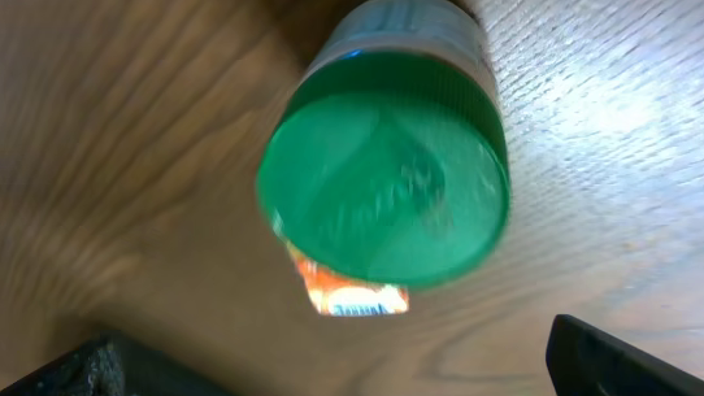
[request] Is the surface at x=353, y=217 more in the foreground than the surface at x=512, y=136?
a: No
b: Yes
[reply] b
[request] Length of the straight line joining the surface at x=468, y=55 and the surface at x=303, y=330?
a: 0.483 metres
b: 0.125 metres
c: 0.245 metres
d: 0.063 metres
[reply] c
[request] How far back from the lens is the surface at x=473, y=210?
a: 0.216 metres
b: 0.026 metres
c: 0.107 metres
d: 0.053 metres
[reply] c
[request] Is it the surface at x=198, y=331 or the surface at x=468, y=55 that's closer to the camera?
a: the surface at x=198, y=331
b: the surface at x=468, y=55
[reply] b
